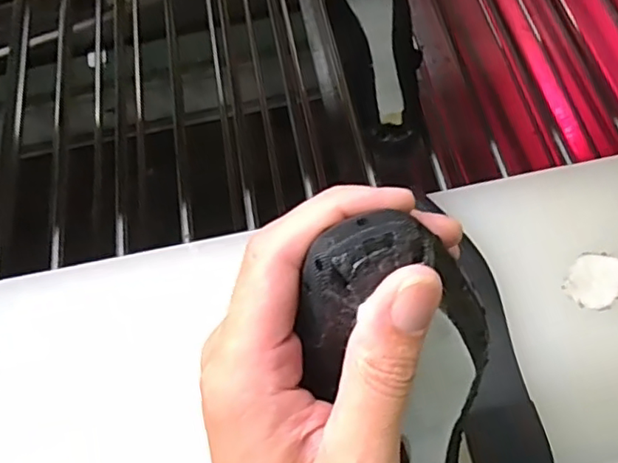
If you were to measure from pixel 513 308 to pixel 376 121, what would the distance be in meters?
0.237

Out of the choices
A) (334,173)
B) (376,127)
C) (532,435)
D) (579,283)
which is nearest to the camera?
(532,435)

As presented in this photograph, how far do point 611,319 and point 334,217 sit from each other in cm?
32.5

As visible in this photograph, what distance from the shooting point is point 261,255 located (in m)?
0.192

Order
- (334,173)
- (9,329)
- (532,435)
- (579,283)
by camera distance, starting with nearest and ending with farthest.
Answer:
(532,435)
(579,283)
(9,329)
(334,173)

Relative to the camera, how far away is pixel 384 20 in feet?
1.941

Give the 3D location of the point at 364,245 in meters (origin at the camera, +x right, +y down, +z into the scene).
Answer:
(0.018, 0.004, 0.183)

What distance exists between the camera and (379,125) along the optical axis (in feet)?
1.873

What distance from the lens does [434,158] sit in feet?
1.925

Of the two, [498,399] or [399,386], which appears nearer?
[399,386]

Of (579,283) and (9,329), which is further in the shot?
(9,329)

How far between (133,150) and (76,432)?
0.475 metres

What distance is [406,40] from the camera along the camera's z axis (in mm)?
593

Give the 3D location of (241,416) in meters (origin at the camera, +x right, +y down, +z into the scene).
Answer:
(-0.022, 0.059, 0.188)

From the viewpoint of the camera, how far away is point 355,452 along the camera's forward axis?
0.184 meters

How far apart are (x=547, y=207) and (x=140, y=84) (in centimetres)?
71.2

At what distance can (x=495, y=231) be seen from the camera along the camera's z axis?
470 millimetres

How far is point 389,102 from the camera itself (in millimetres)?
570

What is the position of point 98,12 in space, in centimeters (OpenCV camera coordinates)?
(-33.5, -35.1, 95.2)

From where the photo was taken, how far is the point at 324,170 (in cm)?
83.3

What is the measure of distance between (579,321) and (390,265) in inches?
11.97

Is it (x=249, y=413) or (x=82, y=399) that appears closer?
(x=249, y=413)

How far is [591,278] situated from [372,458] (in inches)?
12.94
